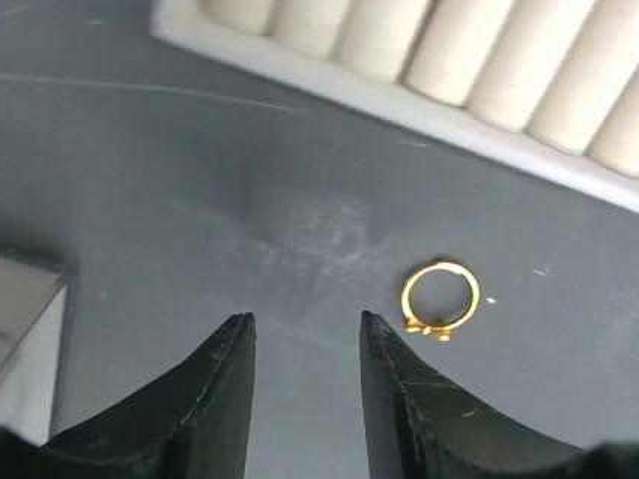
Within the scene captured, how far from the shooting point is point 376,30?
12.4 centimetres

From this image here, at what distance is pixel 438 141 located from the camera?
0.497 ft

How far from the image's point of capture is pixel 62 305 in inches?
6.89

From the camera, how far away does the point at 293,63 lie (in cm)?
11.9

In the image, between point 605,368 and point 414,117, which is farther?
point 605,368

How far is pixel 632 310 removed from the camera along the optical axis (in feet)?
0.566

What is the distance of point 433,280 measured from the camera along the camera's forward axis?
0.172 metres

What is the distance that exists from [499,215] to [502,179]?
0.010 metres

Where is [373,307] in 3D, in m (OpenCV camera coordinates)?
(0.016, 0.020, 0.178)

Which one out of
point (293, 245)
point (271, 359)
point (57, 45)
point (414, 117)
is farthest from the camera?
point (271, 359)

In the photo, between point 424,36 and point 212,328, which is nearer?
point 424,36

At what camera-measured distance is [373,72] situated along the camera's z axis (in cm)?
12.7

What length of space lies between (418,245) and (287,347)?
0.178 ft

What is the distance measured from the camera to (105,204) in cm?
16.6

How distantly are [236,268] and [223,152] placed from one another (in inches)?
1.43

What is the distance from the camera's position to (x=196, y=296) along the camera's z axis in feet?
0.590

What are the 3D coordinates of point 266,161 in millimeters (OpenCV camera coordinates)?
(-14, -21, 157)

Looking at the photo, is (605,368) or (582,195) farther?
(605,368)

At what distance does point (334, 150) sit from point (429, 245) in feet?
0.126

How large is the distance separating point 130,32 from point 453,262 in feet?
0.344

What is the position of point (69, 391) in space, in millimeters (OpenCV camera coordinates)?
(-88, 53, 202)

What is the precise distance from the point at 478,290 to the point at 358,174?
5.0 centimetres

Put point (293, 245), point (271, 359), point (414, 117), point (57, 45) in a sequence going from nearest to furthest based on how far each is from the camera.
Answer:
1. point (414, 117)
2. point (57, 45)
3. point (293, 245)
4. point (271, 359)
